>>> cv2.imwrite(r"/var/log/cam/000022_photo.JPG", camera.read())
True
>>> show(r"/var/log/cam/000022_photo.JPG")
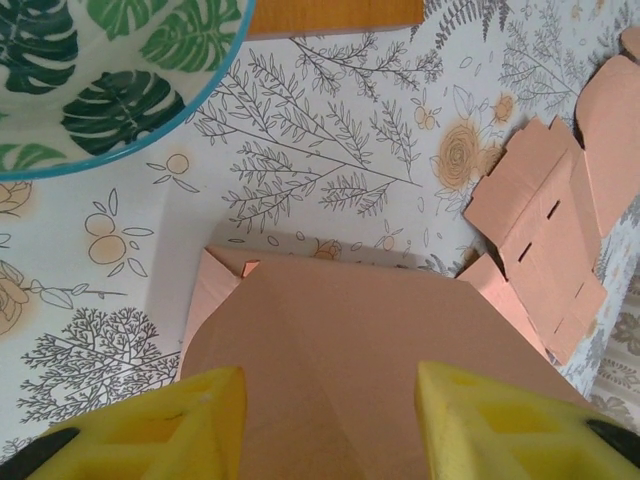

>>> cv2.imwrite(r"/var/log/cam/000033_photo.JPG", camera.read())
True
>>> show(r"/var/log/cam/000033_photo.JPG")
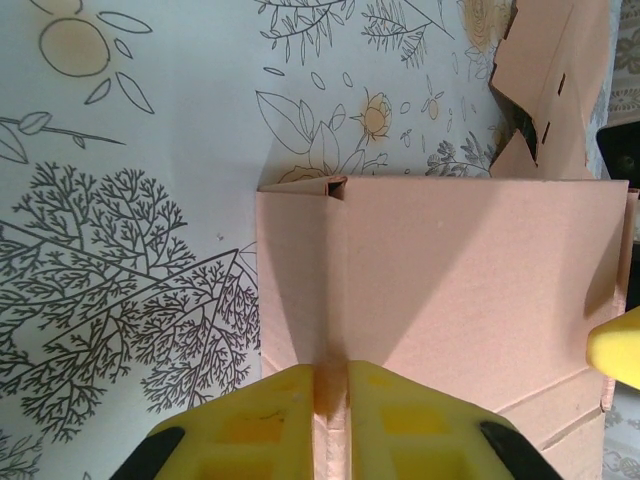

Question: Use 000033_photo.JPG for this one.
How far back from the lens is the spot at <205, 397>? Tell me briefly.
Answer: The depth of the spot at <205, 397> is 110 millimetres.

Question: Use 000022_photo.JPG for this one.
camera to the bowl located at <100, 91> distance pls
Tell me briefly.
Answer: The depth at the bowl located at <100, 91> is 108 millimetres.

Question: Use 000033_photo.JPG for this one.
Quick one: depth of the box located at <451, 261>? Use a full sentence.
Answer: The camera sees the box located at <451, 261> at a depth of 113 millimetres.

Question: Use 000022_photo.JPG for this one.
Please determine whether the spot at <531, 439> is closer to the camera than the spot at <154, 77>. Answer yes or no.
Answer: Yes

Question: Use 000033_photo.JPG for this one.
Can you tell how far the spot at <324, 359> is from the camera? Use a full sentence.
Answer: From where the picture was taken, the spot at <324, 359> is about 93 millimetres away.

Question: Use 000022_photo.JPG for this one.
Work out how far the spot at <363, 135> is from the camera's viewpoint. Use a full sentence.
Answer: The camera is separated from the spot at <363, 135> by 206 millimetres.

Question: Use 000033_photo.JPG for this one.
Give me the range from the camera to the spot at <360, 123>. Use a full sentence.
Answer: The z-distance from the camera to the spot at <360, 123> is 148 millimetres.

